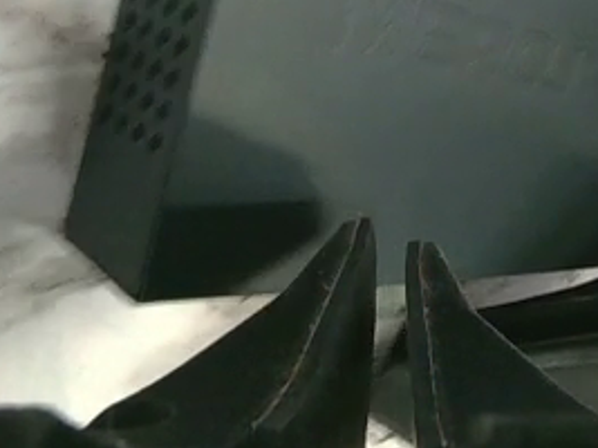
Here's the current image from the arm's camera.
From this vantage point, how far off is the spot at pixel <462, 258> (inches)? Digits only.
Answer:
7.4
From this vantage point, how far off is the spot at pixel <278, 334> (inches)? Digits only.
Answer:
4.0
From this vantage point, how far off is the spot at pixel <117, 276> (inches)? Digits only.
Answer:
5.6
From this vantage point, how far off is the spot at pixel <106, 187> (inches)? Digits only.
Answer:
5.7
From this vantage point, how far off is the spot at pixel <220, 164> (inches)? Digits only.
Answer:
5.4
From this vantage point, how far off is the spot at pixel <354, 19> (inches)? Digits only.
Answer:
5.6
